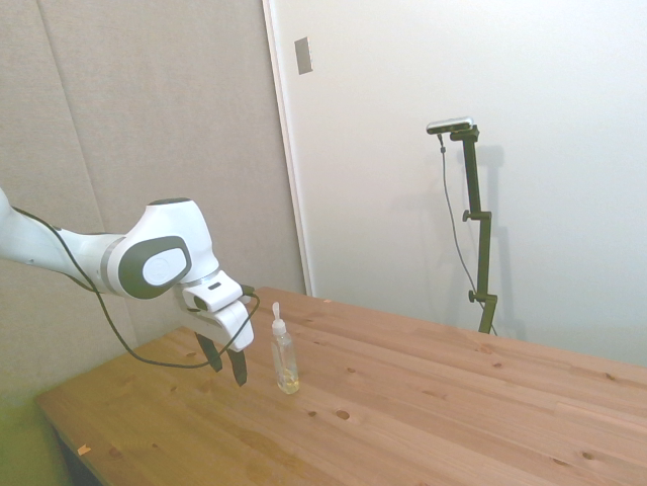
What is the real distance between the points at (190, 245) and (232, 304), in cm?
11.5
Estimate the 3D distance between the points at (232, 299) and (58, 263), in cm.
25.3
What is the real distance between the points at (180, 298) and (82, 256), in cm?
15.7
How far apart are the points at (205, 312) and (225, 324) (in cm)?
4.6
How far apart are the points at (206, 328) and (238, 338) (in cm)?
8.9
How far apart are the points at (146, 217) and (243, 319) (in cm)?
21.9
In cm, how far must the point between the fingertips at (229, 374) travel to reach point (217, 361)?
4.2
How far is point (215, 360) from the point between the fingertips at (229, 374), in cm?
4.3
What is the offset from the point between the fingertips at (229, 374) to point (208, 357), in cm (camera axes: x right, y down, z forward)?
-4.4, -2.7, 1.2
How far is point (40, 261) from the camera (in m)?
0.562
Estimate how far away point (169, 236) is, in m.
0.601
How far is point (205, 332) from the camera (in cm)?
71.6
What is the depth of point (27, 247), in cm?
54.1
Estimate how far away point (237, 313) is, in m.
0.649
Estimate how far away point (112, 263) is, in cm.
56.4
